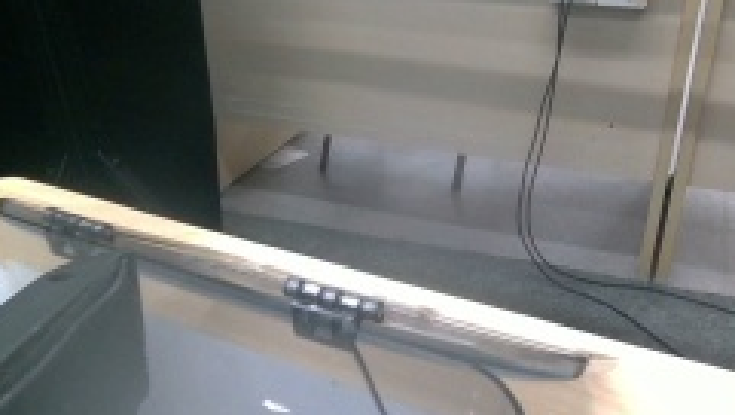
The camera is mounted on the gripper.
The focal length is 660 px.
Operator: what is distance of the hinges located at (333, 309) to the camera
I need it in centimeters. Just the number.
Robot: 18.6
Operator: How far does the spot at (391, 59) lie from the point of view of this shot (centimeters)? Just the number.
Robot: 144.5
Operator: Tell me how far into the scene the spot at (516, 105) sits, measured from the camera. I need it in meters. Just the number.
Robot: 1.354
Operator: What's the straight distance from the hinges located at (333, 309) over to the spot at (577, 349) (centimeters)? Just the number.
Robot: 19.1
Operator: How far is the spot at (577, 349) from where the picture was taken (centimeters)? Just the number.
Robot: 33.1
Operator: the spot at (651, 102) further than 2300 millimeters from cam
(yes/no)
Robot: no
